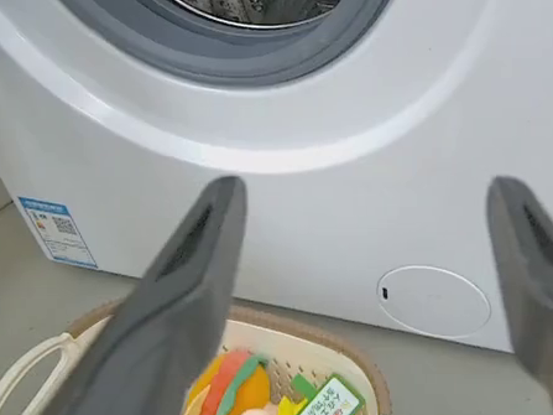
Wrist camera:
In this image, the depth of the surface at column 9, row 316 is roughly 81cm.
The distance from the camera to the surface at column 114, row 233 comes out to 72cm.
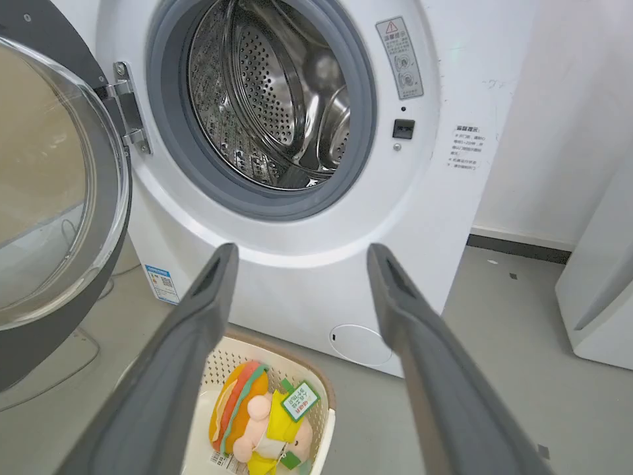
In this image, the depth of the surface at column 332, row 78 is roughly 72cm.
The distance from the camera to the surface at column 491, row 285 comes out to 85cm.
